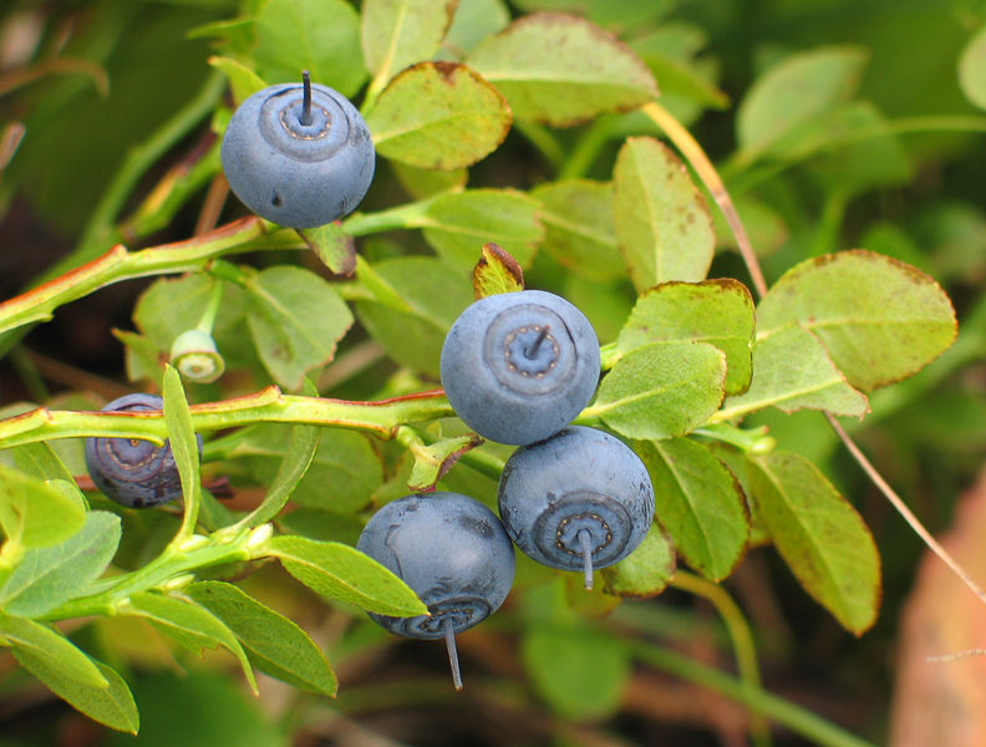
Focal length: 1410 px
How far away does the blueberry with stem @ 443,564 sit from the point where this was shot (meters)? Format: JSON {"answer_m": 0.069}
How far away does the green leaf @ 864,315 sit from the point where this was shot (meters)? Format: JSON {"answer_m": 0.082}
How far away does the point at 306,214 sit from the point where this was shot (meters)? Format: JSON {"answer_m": 0.075}
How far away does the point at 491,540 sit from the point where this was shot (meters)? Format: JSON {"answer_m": 0.070}
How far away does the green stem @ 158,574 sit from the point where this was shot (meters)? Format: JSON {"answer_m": 0.070}
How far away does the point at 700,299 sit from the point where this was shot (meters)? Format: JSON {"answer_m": 0.075}
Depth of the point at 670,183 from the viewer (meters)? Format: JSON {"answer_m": 0.083}
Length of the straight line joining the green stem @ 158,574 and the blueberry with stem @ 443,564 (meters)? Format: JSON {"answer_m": 0.014}
